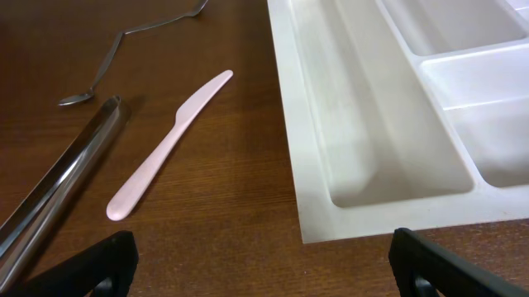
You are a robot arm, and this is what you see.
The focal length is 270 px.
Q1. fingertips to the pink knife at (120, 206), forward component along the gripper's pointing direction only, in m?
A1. Approximately 0.10 m.

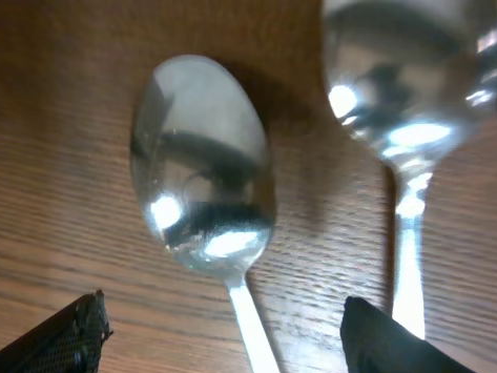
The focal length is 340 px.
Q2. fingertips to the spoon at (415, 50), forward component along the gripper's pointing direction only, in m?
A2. Approximately 0.03 m.

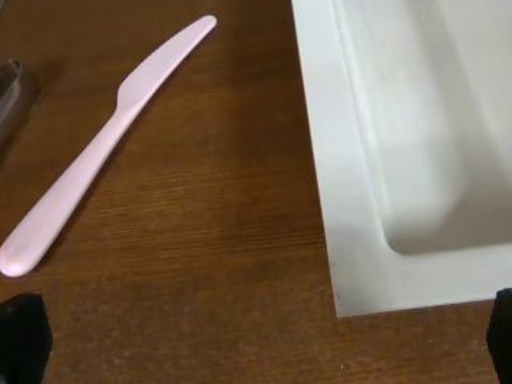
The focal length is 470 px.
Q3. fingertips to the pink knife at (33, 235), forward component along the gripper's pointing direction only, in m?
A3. Approximately 0.11 m.

